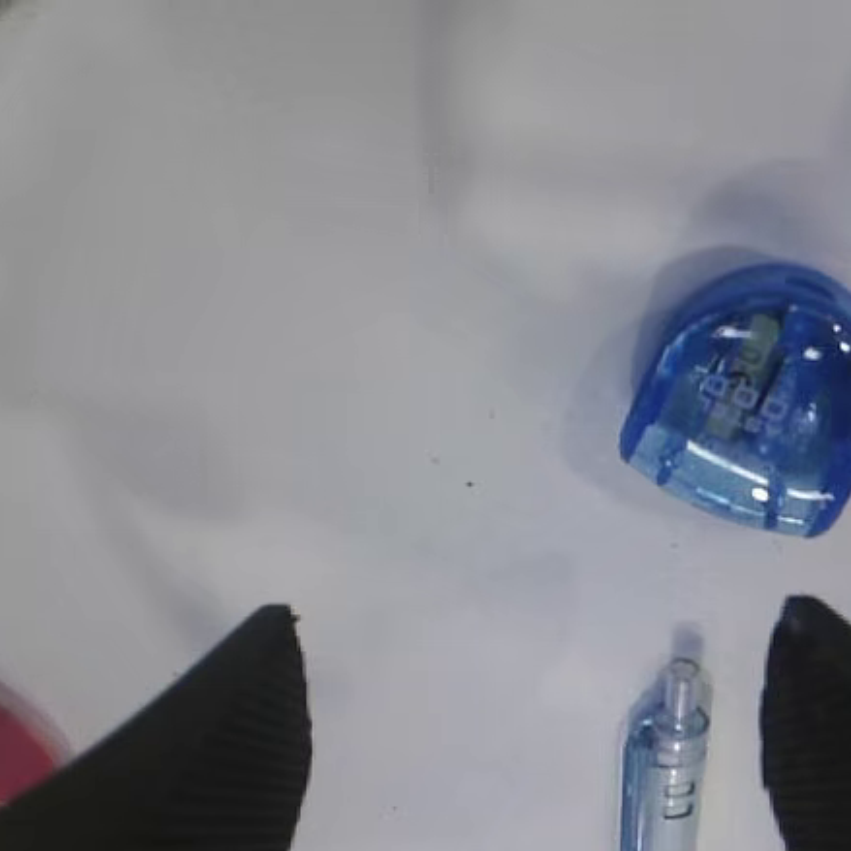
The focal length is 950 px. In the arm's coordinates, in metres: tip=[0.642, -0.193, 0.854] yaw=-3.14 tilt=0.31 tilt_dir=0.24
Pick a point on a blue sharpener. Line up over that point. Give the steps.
Blue sharpener: pixel (756, 417)
Where the gripper would land: (614, 426)
Offset right in the picture ≈ 0.024 m
Offset up in the picture ≈ 0.014 m
Picture right, in the arm's axes = (cos(yaw), sin(yaw)) = (cos(-3.14), sin(-3.14)) = (-1.000, -0.002)
Picture up, in the arm's axes = (-sin(yaw), cos(yaw)) = (0.002, -1.000)
Move = offset right × picture right + offset up × picture up = 0.024 × (-1.000, -0.002) + 0.014 × (0.002, -1.000) = (-0.024, -0.014) m
Target = tip + move = (0.642, -0.193) + (-0.024, -0.014) = (0.618, -0.207) m
Length of the move = √((-0.024)² + (-0.014)²) = 0.028 m
Lined up before the move (within 0.02 m)? 0.028 ≥ 0.02, so no
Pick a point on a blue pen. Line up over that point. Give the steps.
Blue pen: pixel (660, 811)
Where the gripper would land: (614, 426)
Offset right in the picture ≈ 0.016 m
Offset up in the picture ≈ -0.075 m
Picture right, in the arm's axes = (cos(yaw), sin(yaw)) = (cos(-3.14), sin(-3.14)) = (-1.000, -0.002)
Picture up, in the arm's axes = (-sin(yaw), cos(yaw)) = (0.002, -1.000)
Move = offset right × picture right + offset up × picture up = 0.016 × (-1.000, -0.002) + (-0.075) × (0.002, -1.000) = (-0.016, 0.075) m
Target = tip + move = (0.642, -0.193) + (-0.016, 0.075) = (0.626, -0.118) m
Length of the move = √((-0.016)² + 0.075²) = 0.077 m
Lined up before the move (within 0.02 m)? 0.077 ≥ 0.02, so no
